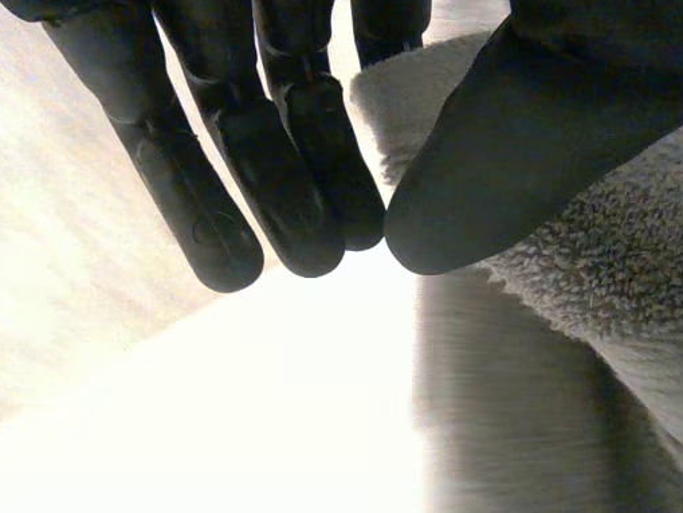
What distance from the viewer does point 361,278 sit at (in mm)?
593

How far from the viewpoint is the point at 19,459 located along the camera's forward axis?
51.3 cm

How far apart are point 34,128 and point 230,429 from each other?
38.1 centimetres

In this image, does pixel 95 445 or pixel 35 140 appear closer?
pixel 95 445

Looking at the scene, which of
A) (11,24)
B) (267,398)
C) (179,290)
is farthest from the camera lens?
(179,290)

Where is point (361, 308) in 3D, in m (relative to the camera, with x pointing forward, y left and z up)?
(0.523, -0.020, -0.052)

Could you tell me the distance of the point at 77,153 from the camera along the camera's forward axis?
0.588 m

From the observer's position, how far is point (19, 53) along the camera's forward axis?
55.4 cm

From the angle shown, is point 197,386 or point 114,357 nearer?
point 197,386

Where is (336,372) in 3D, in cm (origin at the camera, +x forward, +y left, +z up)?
(43.7, 0.4, -9.7)

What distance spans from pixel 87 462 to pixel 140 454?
5.8 cm

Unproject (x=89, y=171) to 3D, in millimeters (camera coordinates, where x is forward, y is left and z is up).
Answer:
(595, 276, 93)

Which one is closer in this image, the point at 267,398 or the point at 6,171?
the point at 267,398

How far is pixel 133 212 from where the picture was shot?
0.622 m

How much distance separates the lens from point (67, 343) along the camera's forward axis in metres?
0.600

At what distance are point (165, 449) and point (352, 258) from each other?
0.319 meters

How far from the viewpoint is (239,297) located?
691 mm

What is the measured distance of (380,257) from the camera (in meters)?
0.629

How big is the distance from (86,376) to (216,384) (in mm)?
208

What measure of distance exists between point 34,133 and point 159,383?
28.9cm

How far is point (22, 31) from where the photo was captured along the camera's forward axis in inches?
21.78

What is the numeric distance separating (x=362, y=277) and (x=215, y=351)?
18.0 centimetres

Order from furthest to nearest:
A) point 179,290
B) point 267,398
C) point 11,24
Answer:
point 179,290
point 11,24
point 267,398
